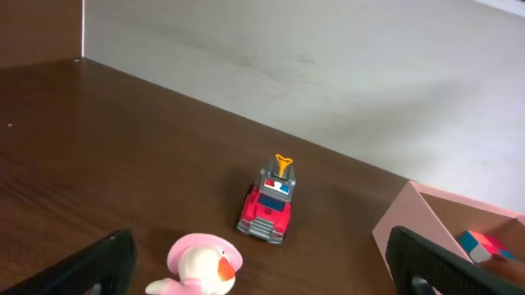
Q: In a top-bottom mirrored copy of this photo, which side shows the multicoloured puzzle cube at (480, 245), left or right?
A: right
Q: Seen from the camera, does reaching the multicoloured puzzle cube at (480, 245) from its right put the hand between the toy and the multicoloured puzzle cube at (480, 245)?
A: no
